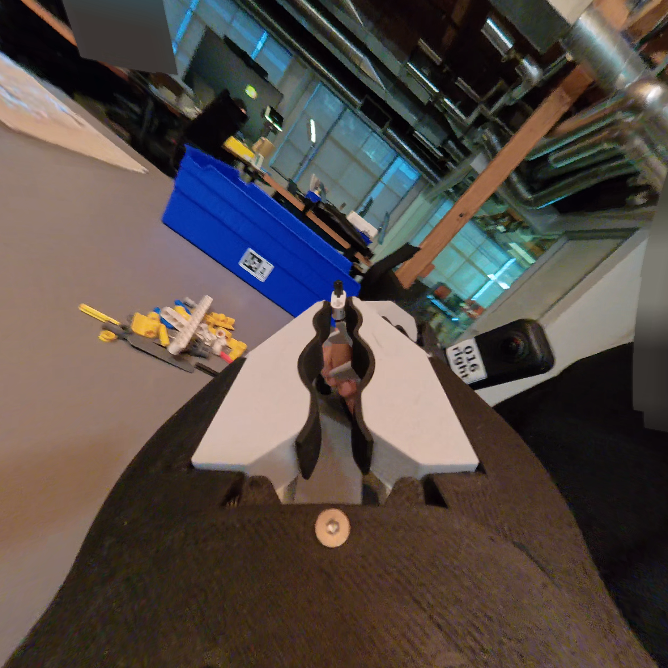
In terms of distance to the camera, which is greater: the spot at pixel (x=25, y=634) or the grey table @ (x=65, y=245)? the grey table @ (x=65, y=245)
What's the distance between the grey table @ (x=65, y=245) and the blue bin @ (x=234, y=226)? 7.4 inches
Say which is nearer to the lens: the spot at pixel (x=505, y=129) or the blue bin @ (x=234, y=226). the blue bin @ (x=234, y=226)
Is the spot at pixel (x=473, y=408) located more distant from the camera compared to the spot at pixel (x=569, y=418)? no
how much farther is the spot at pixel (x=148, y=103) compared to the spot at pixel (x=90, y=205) 58.1 inches
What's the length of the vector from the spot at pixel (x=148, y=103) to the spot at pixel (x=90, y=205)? 84.4 inches
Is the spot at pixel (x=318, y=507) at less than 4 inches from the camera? yes
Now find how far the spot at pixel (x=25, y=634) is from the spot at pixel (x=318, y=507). 4.6 inches
